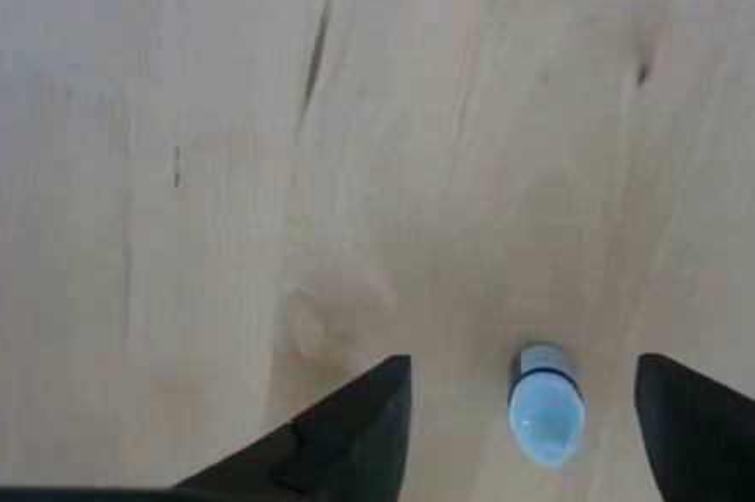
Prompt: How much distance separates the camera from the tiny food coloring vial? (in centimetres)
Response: 12.8 cm

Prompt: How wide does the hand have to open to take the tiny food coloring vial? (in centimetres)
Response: 1.7 cm

